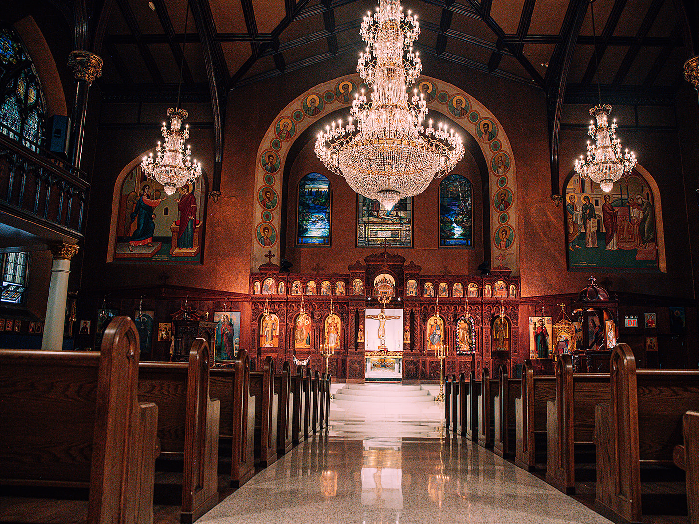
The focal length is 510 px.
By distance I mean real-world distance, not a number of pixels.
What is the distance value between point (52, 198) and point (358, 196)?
10.5 metres

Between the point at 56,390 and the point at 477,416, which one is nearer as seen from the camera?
the point at 56,390

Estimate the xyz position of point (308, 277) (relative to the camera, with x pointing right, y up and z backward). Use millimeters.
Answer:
(-1282, -491, -15825)

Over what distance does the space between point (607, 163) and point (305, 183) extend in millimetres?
10177

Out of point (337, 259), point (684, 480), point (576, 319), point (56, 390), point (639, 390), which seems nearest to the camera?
point (56, 390)

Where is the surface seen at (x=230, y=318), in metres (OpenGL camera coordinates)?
(-3.57, -1.69, -15.25)

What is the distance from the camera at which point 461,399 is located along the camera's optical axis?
852 centimetres

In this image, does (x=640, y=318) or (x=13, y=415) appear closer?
(x=13, y=415)

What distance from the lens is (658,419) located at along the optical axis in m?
3.40

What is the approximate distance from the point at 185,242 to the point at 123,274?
208cm

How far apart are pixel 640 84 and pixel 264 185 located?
12363mm

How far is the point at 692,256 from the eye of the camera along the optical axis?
14780mm

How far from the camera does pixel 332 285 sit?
15.8 meters

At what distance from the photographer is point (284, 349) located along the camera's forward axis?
50.3ft

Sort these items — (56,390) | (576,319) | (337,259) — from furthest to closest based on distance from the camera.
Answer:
(337,259)
(576,319)
(56,390)

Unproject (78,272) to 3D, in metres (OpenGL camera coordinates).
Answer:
(-8.20, -0.31, -15.55)

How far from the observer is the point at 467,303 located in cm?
1554

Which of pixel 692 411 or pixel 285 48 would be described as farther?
pixel 285 48

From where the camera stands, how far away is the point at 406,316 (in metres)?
15.5

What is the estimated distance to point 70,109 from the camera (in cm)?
1243

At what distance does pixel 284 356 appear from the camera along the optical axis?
600 inches

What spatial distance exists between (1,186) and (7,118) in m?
6.47

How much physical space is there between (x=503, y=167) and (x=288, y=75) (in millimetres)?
7726
